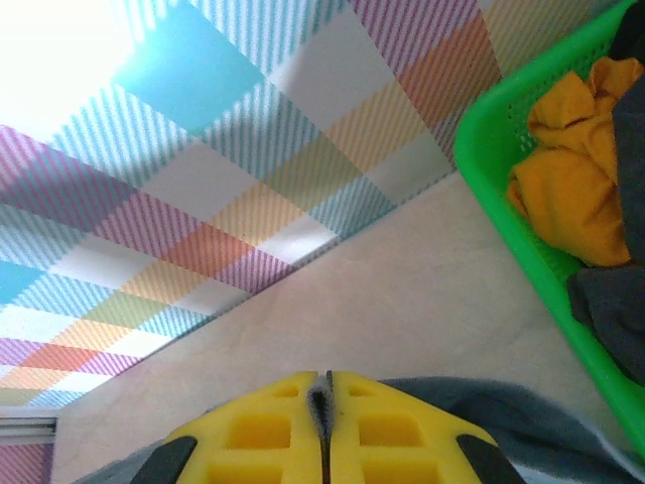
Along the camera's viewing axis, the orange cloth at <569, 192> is 33.8 centimeters out.
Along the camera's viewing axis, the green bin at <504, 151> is 40.1 centimeters out.
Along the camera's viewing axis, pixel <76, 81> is 29.7 centimeters out.
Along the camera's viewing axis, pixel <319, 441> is 6.7 centimeters out.
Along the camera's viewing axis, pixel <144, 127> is 34.5 centimeters out.
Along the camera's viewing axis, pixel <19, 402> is 73.3 centimeters out.
